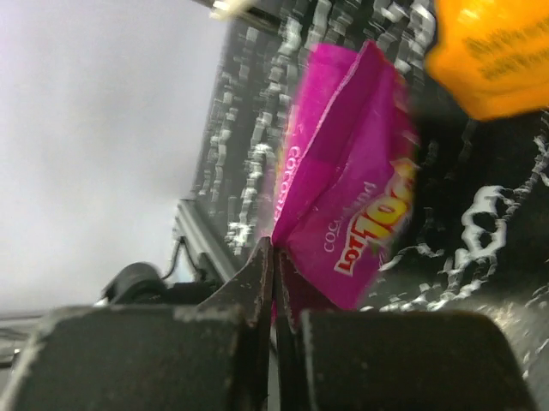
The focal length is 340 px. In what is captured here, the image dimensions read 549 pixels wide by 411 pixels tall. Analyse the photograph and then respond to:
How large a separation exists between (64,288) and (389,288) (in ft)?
2.34

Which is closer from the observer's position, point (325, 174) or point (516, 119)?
point (325, 174)

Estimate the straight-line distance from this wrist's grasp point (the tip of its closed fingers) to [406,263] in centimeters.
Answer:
12.6

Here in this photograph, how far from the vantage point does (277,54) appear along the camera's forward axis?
1.388 feet

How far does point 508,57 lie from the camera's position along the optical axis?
0.449 ft

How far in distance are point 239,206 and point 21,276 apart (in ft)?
1.65

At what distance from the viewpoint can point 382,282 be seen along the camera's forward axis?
0.25m

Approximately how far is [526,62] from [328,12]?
25.1 centimetres

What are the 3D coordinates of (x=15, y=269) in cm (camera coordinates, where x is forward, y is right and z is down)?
(64.3, -50.9, 11.6)

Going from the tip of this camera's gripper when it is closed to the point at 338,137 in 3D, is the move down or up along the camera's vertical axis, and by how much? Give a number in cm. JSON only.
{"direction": "up", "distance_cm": 4.9}

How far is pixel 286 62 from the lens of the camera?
0.40 m

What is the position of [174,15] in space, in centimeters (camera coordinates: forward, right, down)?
(59.2, -18.4, -34.5)

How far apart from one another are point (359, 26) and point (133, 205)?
0.57 metres

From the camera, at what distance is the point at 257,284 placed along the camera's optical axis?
9.5 centimetres

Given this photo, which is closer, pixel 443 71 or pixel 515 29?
pixel 515 29

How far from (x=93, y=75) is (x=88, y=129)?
0.10 meters

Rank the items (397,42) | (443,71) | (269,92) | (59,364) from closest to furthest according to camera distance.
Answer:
(59,364) → (443,71) → (397,42) → (269,92)

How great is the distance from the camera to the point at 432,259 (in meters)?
0.22

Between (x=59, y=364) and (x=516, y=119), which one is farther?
(x=516, y=119)

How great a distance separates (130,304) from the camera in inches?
15.56

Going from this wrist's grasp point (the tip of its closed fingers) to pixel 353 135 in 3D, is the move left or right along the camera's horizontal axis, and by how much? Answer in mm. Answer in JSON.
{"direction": "right", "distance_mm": 34}

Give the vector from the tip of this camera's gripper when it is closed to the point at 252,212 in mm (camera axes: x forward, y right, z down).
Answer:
(292, -31, -15)

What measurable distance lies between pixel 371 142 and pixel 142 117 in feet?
1.95

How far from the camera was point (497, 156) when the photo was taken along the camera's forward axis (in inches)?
7.45

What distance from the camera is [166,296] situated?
1.390 ft

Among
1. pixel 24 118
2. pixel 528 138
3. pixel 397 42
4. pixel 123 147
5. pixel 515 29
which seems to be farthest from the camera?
pixel 123 147

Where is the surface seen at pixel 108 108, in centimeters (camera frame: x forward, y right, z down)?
(60.6, -30.8, -18.4)
